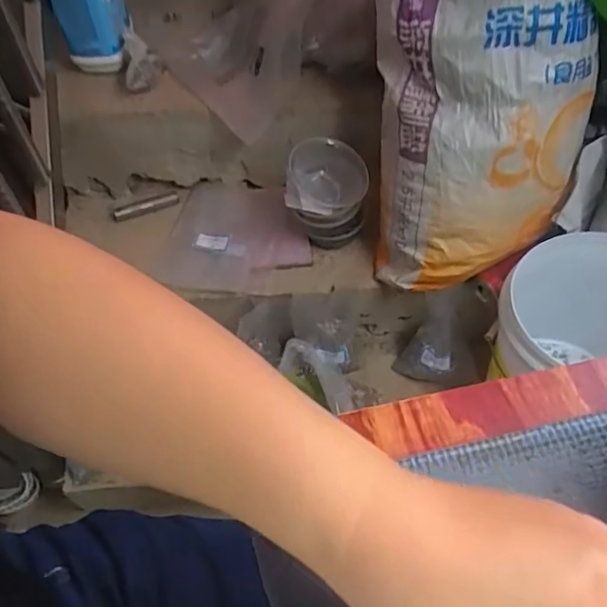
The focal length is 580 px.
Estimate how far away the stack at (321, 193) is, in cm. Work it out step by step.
Endpoints: (326, 137), (326, 249)
Physical size ≈ 18.2 cm
Apparent size = 249 - 137 = 112 px
Distance = focal length · physical size / apparent size = 580 · 18.2 / 112 = 94.2 cm
